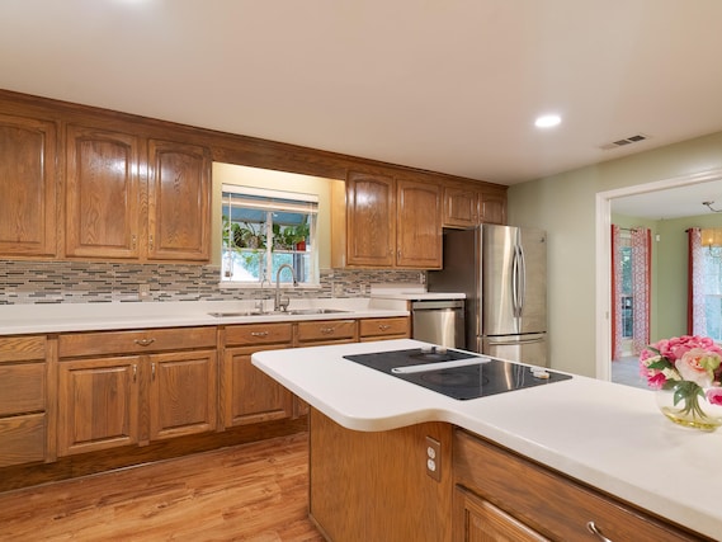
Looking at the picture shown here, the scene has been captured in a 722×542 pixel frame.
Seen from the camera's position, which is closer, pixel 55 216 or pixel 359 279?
pixel 55 216

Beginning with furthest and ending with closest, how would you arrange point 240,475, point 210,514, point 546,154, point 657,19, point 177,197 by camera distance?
point 546,154, point 177,197, point 240,475, point 210,514, point 657,19

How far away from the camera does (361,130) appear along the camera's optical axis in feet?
9.86

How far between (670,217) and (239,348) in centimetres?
711

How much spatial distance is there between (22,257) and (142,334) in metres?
0.82

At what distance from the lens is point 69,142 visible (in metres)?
2.59

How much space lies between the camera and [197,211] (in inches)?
118

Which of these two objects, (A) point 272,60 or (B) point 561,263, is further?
(B) point 561,263

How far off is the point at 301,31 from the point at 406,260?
2481 millimetres

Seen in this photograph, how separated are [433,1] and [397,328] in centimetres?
253

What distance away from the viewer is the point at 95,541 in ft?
6.10

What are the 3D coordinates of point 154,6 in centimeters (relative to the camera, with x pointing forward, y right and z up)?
(168, -84, 107)

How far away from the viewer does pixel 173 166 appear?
292 centimetres

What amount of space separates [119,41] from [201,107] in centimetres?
71

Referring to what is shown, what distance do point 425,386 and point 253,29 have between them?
1.67m

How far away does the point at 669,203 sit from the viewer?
5.44m

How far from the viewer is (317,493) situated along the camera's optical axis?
183 centimetres

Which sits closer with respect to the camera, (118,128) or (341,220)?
(118,128)

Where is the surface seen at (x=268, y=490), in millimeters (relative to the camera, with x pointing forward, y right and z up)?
(2295, -517, -1227)

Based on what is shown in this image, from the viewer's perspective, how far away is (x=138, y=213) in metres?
2.80

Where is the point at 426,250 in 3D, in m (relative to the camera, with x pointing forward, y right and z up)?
(4.13, 0.67, 0.20)

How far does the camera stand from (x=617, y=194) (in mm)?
3606

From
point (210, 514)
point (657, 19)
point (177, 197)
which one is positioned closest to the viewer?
point (657, 19)
